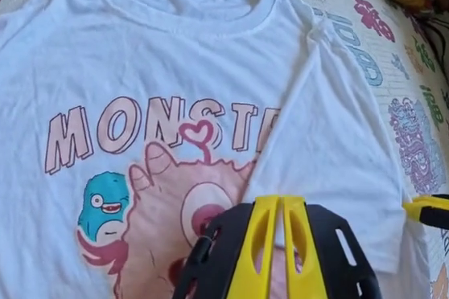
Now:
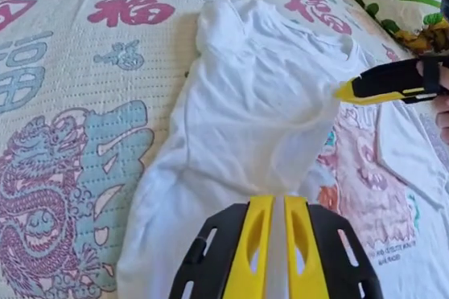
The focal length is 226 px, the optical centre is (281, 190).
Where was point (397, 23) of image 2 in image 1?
out of view
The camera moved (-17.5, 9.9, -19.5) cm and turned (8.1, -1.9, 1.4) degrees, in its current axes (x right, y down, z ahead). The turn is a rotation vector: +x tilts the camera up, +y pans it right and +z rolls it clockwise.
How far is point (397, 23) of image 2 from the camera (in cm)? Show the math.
Same point in image 1: out of view, so can't triangulate
Depth by eye ~ 67.4 cm
